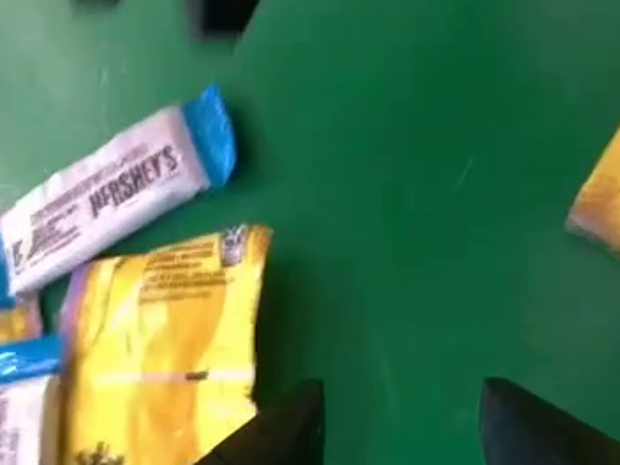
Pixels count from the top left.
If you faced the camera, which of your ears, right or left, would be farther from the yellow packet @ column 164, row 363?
left

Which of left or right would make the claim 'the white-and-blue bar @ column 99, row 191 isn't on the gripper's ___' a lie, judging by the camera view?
left

